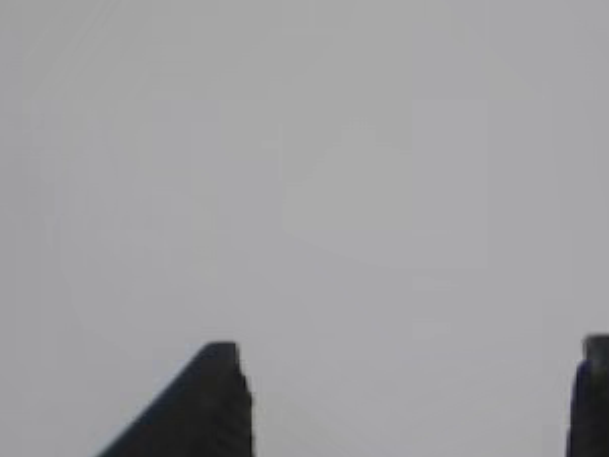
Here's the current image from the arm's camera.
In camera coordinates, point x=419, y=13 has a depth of 471 mm.
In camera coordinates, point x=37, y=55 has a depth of 481 mm.
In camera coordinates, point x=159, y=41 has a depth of 478 mm.
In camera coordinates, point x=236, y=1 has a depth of 483 mm.
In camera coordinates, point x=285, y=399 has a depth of 410 mm.
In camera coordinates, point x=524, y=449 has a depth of 393 mm.
